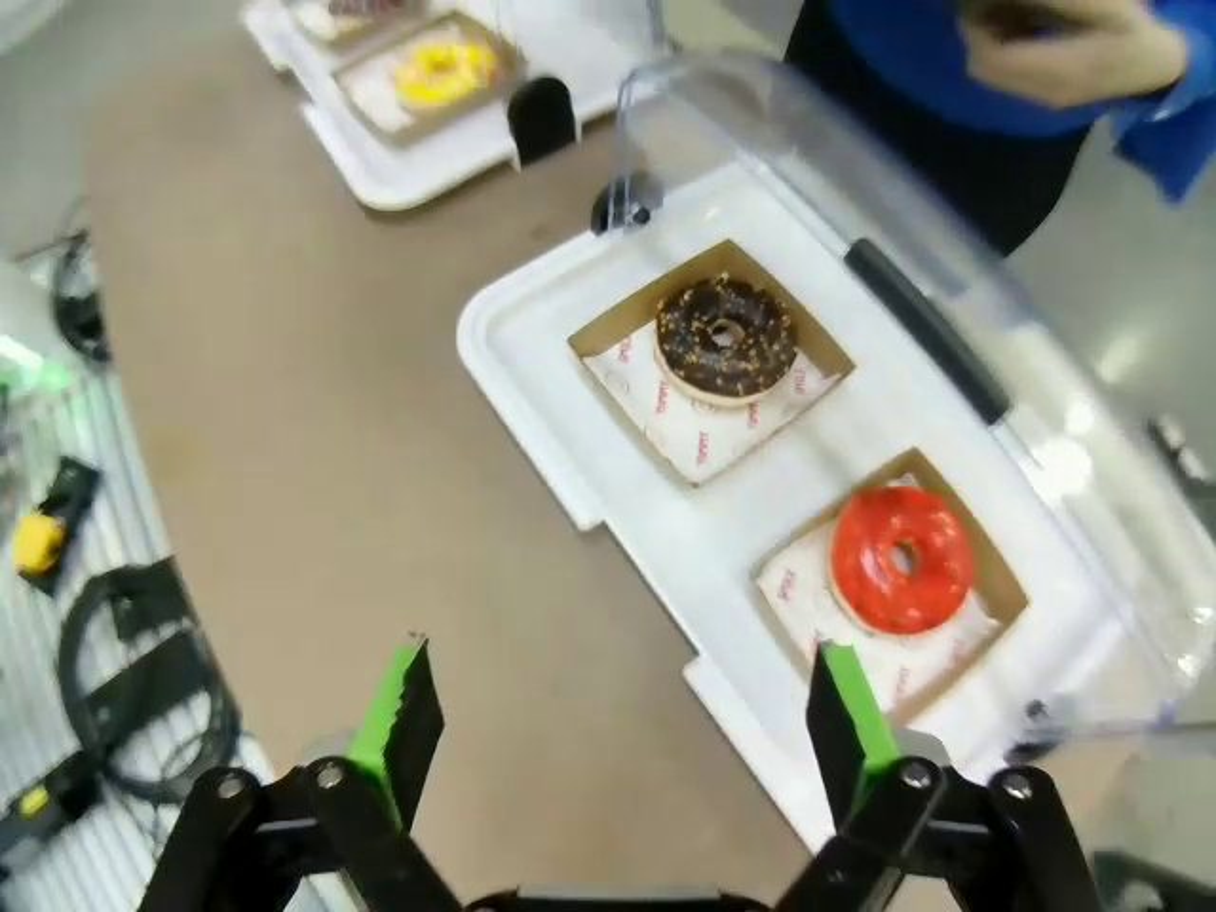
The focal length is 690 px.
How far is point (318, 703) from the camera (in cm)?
38.9
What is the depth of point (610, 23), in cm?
57.1
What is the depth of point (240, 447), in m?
0.444
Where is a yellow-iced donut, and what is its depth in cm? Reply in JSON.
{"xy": [441, 75], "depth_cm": 52.1}
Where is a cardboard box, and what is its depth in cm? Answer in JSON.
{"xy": [635, 312], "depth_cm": 45.4}
